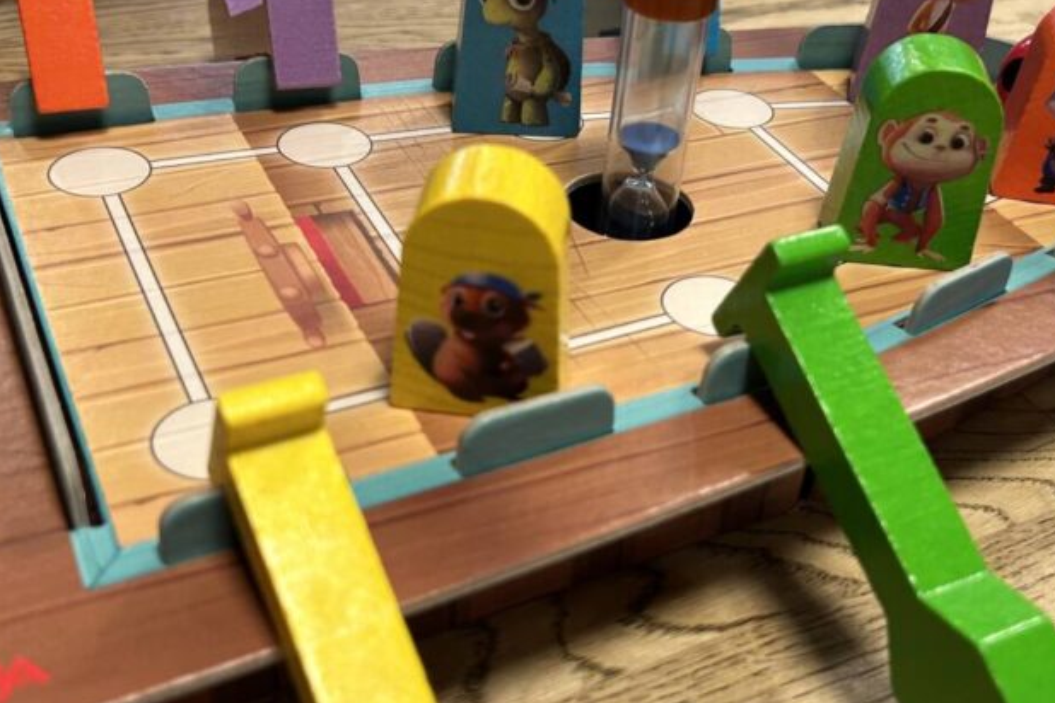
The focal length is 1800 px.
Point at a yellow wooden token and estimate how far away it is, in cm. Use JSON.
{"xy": [482, 285], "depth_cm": 30.8}
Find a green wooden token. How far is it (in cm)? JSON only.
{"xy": [944, 604], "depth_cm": 29.2}
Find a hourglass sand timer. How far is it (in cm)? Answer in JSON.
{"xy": [658, 74], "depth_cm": 36.6}
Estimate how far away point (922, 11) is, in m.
0.40
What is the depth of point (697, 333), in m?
0.34
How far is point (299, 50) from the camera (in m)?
0.39
